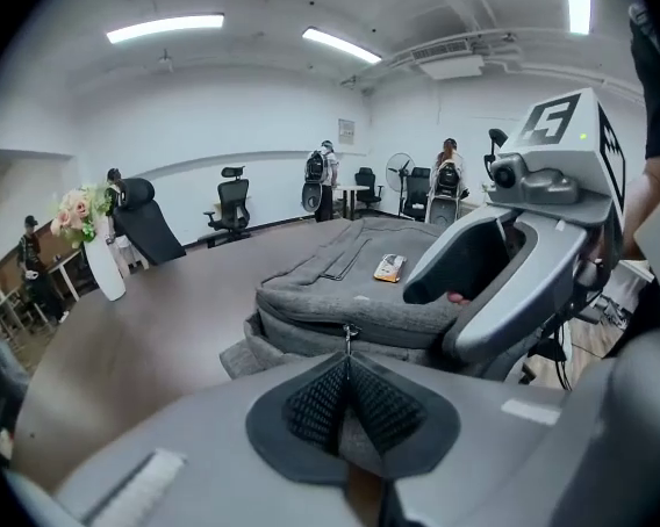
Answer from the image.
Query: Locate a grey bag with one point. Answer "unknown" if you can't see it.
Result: x=318, y=284
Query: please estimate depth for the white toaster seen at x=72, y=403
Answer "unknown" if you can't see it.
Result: unknown
